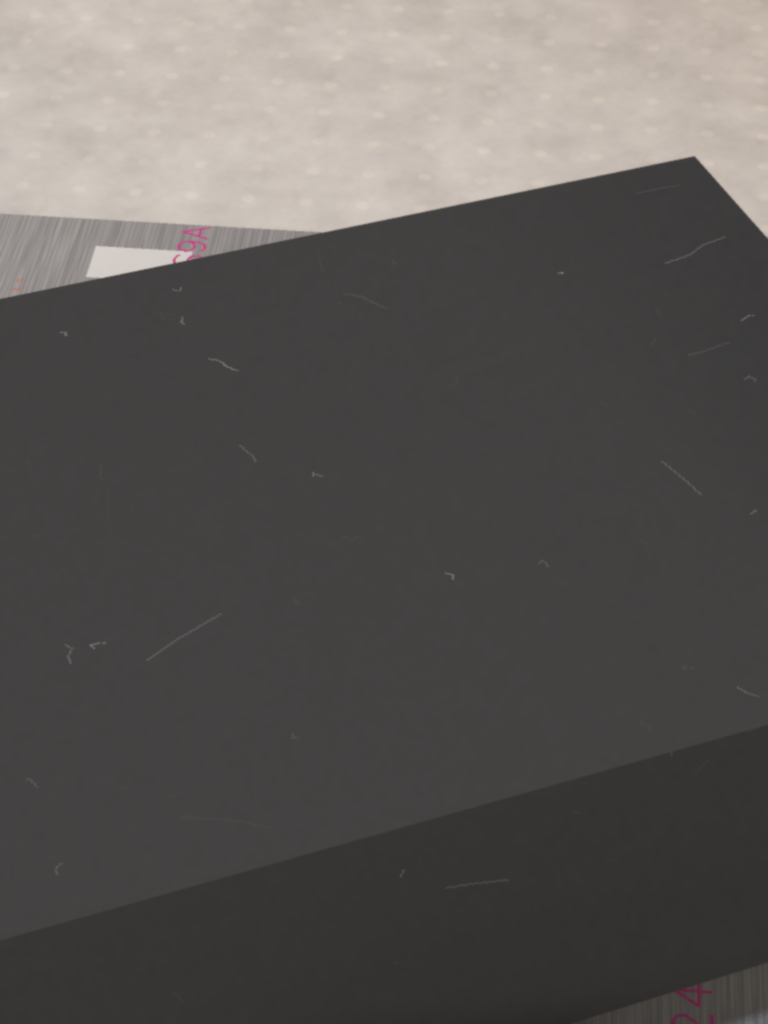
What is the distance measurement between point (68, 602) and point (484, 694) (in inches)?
3.52

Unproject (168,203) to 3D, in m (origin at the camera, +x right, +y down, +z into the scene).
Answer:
(-0.196, -0.281, 2.181)

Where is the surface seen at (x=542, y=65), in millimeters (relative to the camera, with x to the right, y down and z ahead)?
(157, -443, 2374)

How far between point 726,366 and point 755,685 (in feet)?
0.348

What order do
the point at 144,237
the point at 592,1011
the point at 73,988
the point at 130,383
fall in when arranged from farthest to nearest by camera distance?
1. the point at 144,237
2. the point at 130,383
3. the point at 592,1011
4. the point at 73,988

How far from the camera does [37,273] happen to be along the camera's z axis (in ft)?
2.379

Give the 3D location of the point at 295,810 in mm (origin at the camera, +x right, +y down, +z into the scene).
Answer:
(-17, 57, 453)

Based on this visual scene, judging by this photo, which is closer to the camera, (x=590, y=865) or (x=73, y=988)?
(x=73, y=988)

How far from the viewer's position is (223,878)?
442 millimetres

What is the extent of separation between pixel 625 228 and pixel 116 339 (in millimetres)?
133

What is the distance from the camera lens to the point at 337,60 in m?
2.379

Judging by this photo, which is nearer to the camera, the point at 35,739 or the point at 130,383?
the point at 35,739

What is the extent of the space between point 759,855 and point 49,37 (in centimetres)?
203.0

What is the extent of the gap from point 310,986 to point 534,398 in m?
0.151

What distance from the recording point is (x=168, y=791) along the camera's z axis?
457 millimetres

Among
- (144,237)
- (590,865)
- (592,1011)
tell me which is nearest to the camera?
(590,865)

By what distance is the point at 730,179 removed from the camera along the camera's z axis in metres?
2.218

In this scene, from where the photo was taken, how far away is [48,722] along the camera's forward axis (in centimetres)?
47.0

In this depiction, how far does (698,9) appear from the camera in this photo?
246.3 cm

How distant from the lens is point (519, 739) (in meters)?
0.468

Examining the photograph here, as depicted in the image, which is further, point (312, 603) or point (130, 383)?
point (130, 383)

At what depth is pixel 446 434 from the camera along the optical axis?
54.0 centimetres

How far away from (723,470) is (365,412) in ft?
0.269
